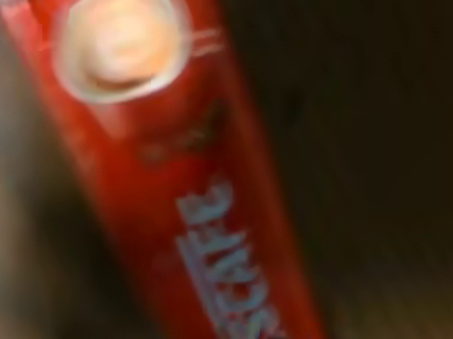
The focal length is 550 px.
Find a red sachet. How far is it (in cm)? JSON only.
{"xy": [151, 143], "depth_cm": 8.7}
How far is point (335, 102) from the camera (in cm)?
10.0
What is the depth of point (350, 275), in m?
0.114
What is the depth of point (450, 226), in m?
0.115
